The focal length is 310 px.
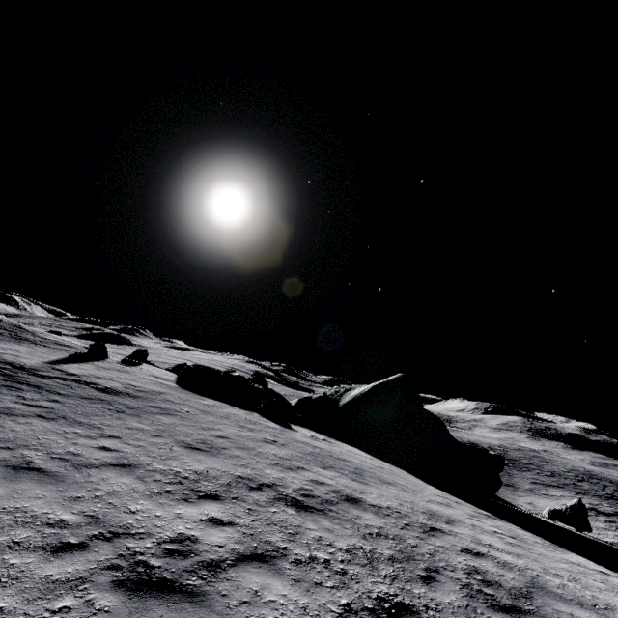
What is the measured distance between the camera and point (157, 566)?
4301 mm

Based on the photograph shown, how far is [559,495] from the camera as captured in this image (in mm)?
40594

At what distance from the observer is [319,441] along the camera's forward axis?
635 inches

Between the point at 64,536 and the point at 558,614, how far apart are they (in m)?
8.29

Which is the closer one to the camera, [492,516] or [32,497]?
[32,497]

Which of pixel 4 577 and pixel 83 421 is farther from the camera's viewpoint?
pixel 83 421

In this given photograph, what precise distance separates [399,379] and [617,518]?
35.5 m

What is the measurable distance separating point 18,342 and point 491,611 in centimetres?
2928

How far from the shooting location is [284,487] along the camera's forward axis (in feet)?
27.1

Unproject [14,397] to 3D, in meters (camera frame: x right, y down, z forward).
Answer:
(-9.93, 2.98, 10.44)

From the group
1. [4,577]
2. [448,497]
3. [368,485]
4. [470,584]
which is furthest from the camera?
[448,497]

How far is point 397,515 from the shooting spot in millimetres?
8312

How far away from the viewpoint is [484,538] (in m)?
8.57

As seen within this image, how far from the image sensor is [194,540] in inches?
200

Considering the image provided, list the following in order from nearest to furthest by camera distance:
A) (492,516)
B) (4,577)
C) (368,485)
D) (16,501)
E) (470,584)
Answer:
(4,577)
(16,501)
(470,584)
(368,485)
(492,516)

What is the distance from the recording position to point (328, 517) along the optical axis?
718cm

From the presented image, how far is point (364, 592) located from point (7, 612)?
4.48 meters

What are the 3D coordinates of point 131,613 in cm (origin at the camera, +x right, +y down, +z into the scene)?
(-200, 345, 350)

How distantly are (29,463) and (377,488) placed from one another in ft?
31.8

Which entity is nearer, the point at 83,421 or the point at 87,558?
the point at 87,558

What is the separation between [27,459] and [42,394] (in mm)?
6463

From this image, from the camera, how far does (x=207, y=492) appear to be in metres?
6.87

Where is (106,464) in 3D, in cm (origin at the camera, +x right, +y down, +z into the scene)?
(-461, 355, 704)
